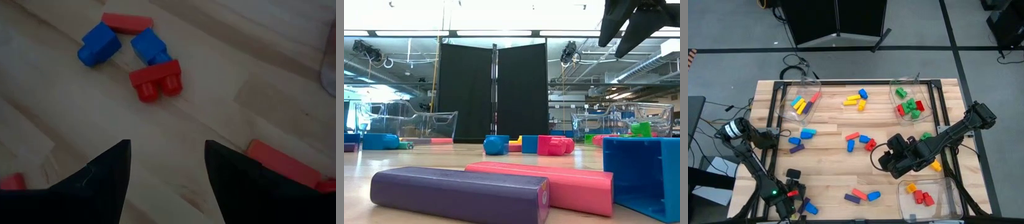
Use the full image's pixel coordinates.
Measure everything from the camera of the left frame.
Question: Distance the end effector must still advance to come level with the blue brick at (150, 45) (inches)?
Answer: About 7.0in.

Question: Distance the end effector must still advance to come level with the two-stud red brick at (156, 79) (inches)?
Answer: About 6.1in.

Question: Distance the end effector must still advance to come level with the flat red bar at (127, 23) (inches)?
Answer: About 8.7in.

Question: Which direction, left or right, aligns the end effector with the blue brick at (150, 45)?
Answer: Left.

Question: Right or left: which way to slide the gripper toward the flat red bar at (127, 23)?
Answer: Left.

